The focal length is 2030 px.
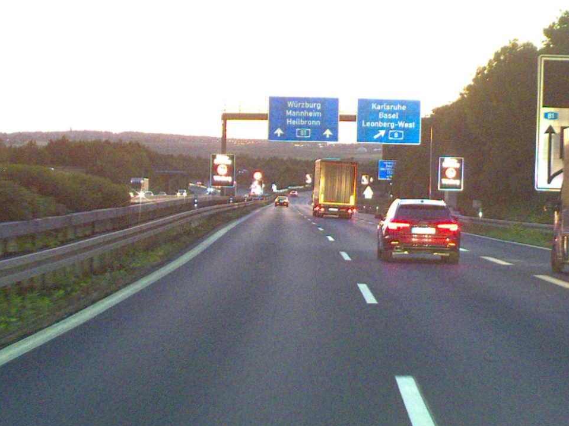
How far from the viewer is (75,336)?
22132 millimetres

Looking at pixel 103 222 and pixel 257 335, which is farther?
pixel 103 222

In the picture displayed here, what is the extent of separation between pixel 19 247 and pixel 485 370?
9809 mm

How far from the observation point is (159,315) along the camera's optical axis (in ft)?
85.3

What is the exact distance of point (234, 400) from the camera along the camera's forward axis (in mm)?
15451

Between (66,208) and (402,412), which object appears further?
(66,208)

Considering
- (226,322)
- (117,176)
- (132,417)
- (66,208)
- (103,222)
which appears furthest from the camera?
(117,176)

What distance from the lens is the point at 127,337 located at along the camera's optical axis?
872 inches

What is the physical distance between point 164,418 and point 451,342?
26.5ft

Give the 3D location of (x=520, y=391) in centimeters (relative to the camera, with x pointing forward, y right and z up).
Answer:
(1628, 189, -143)

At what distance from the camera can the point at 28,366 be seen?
1858 cm

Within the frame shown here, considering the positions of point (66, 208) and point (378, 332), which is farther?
point (66, 208)

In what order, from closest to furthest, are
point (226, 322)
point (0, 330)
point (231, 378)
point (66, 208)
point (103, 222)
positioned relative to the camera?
1. point (231, 378)
2. point (0, 330)
3. point (226, 322)
4. point (66, 208)
5. point (103, 222)

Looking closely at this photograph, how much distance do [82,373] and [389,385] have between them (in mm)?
2778

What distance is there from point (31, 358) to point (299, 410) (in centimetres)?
523

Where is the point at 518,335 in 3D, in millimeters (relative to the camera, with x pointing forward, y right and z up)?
(23043, 2658, -1384)

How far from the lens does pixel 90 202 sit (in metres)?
35.9

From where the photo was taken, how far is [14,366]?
1860cm

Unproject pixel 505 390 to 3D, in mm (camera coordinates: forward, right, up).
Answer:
(16401, 1786, -1431)

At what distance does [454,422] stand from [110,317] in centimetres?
1211

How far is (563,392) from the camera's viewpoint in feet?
53.2

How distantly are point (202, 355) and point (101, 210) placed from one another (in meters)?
16.6

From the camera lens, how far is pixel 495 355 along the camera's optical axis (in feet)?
65.7
